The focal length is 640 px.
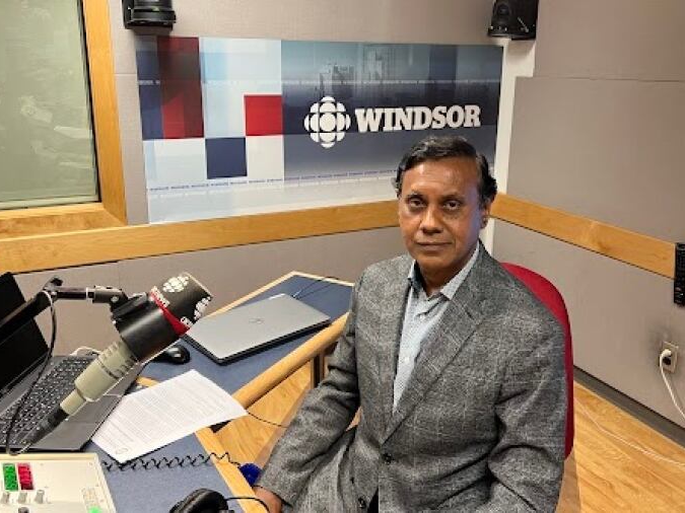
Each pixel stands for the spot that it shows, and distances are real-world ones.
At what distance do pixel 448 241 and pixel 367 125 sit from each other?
1970 millimetres

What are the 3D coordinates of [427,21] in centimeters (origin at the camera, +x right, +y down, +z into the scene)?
(42, -117, 316)

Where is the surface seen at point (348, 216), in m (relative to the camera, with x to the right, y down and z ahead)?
(0.03, -0.20, 3.23)

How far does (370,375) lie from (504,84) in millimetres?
2461

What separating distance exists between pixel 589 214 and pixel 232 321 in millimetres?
1812

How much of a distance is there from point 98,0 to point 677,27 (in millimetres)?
2241

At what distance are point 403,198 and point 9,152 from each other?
1872 mm

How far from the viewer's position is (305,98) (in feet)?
9.85

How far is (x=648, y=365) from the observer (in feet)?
8.96

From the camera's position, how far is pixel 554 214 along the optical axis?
3111mm

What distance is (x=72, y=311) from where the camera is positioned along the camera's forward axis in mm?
2719

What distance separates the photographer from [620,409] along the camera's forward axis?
116 inches

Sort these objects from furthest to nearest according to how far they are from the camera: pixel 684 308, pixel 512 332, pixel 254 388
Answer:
pixel 684 308 → pixel 254 388 → pixel 512 332

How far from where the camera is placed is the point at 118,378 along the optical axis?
101 cm

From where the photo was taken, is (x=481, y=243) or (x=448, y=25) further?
(x=448, y=25)

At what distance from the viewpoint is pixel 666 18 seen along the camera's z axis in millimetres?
2495

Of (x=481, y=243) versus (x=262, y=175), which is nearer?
(x=481, y=243)

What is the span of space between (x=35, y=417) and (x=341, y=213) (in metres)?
2.01

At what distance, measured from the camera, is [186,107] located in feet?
9.05

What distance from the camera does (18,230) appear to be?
2.55m

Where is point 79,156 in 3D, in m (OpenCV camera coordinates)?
(-1.09, -0.42, 2.67)

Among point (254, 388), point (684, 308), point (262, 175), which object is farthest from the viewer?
point (262, 175)

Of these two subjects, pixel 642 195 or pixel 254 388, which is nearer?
pixel 254 388
